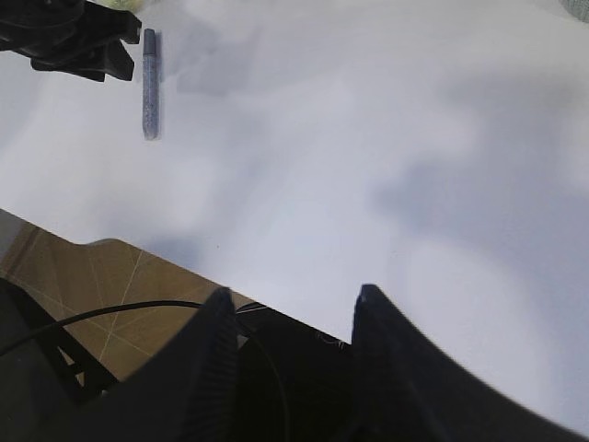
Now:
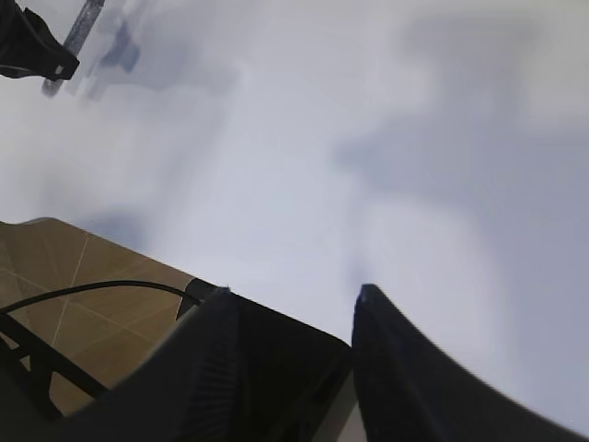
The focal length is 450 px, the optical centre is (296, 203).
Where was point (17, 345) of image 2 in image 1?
[72, 362]
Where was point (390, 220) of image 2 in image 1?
[431, 246]
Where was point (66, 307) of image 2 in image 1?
[108, 340]
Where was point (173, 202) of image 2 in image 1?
[227, 226]
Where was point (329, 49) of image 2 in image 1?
[374, 89]
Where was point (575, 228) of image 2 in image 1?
out of view
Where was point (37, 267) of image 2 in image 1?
[84, 300]
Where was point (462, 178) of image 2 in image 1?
[501, 207]
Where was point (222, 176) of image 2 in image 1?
[272, 203]
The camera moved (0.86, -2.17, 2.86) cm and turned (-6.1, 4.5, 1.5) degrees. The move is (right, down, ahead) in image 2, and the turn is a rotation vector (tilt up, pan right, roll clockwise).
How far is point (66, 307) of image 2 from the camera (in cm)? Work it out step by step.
In image 1: (108, 340)
Lens distortion: small
Without the rotation = (108, 340) rotated by (6.1, -4.5, -1.5) degrees = (74, 298)
Disparity in y = 298 - 307 = -9 px, too small to triangulate
Depth by eye ≈ 139.2 cm
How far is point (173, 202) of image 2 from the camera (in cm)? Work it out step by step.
In image 1: (227, 226)
Lens distortion: small
Without the rotation = (227, 226) rotated by (6.1, -4.5, -1.5) degrees = (190, 180)
Disparity in y = 180 - 202 = -22 px
Pixels from centre = 180 - 203 = -23 px
Depth = (focal length * move down - pixels from centre * move ahead) / disparity = (450 * (-2.17) - (-23) * 2.86) / (-22) = (-976.5 - (-65.78)) / (-22) = -910.72 / (-22) = 41.4 cm
